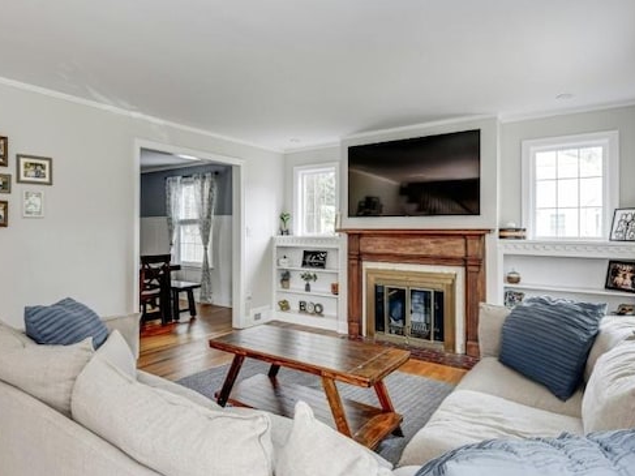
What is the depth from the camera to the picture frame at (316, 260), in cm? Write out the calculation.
Opposite edges: (301, 259), (327, 259)
True span across the view ~ 34.4 cm
Span in pixels = 327 - 301 = 26 px
Focal length ~ 430 px
Depth = focal length * true span / span in pixels = 430 * 34.4 / 26 = 568.9 cm
